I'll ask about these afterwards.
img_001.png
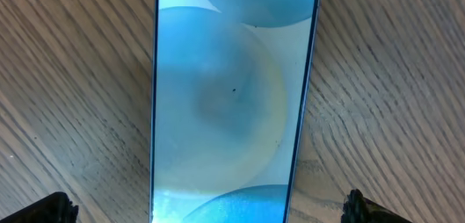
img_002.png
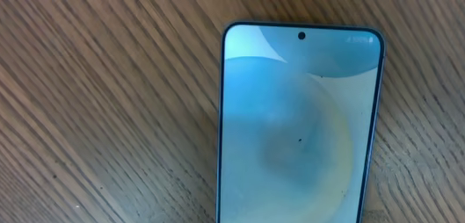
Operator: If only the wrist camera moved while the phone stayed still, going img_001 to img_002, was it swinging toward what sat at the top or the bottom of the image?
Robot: The top.
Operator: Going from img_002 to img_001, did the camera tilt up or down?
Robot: Down.
